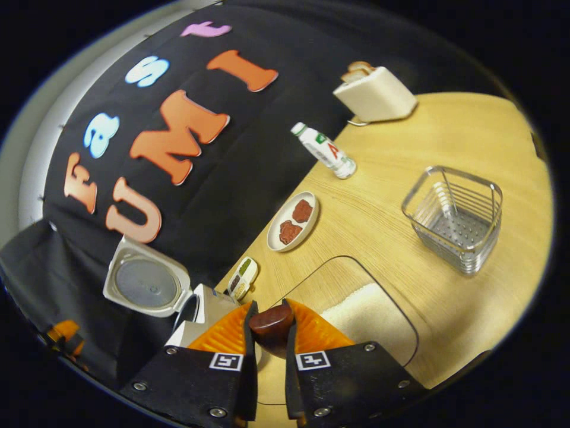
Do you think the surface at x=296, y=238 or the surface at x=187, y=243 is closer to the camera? surface at x=296, y=238
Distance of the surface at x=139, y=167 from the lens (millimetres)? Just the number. 595
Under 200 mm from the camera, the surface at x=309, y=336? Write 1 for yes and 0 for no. 1
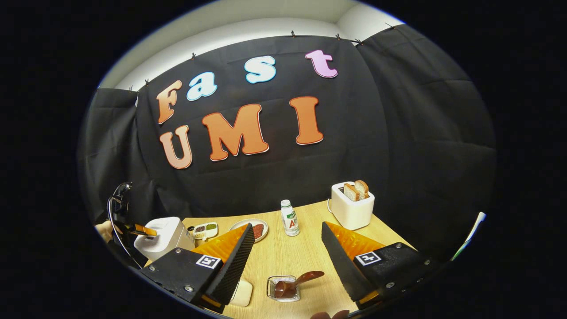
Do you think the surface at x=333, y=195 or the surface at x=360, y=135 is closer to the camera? surface at x=333, y=195
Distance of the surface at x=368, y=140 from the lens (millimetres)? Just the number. 786
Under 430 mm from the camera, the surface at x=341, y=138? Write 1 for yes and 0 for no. 0
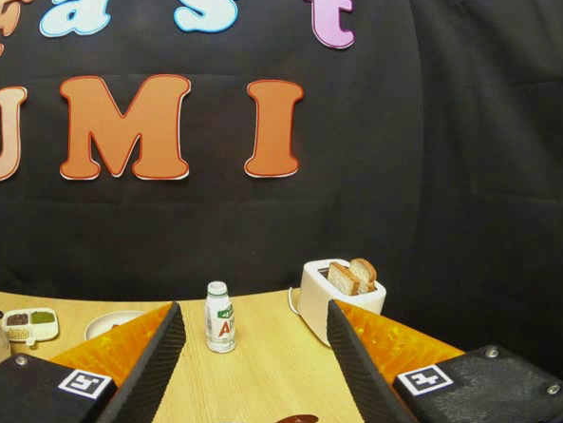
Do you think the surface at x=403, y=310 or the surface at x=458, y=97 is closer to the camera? surface at x=458, y=97
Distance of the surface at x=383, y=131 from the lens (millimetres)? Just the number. 941
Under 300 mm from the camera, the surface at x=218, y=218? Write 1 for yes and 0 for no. 0
